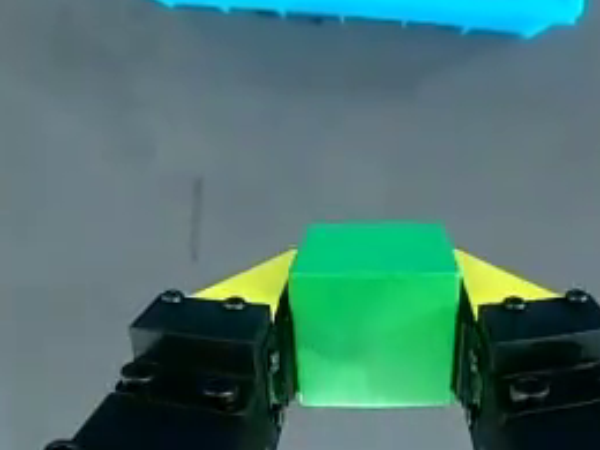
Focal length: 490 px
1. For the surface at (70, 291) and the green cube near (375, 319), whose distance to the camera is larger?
the surface at (70, 291)
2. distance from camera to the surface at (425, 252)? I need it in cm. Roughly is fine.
11 centimeters
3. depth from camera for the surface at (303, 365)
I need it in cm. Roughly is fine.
11 centimeters
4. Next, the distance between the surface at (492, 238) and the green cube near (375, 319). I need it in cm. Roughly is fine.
19 centimeters
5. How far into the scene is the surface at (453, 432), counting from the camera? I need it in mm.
291 millimeters
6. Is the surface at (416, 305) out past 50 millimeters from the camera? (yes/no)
yes
